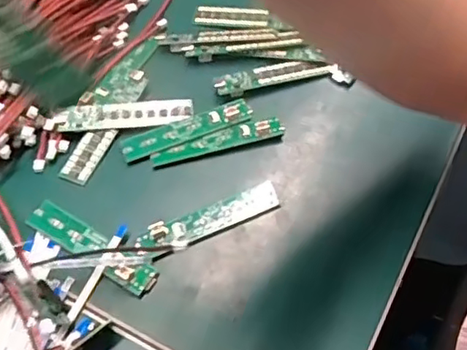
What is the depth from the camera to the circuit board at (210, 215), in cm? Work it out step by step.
Edge pixels: (140, 246), (277, 195)
Actual size across the view ≈ 8.5 cm
Size in the image = √((277 - 140)² + (246 - 195)²) = 146 px
Focal length ≈ 570 px
Depth = focal length × actual size / size in the image = 570 × 8.5 / 146 = 33.2 cm
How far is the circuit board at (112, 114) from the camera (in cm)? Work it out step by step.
Edge pixels: (49, 121), (193, 111)
Actual size across the view ≈ 9.2 cm
Size in the image = √((193 - 49)² + (121 - 111)²) = 144 px
Depth = focal length × actual size / size in the image = 570 × 9.2 / 144 = 36.4 cm
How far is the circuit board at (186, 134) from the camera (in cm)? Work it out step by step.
Edge pixels: (121, 154), (249, 109)
Actual size across the view ≈ 8.6 cm
Size in the image = √((249 - 121)² + (154 - 109)²) = 136 px
Depth = focal length × actual size / size in the image = 570 × 8.6 / 136 = 36.0 cm
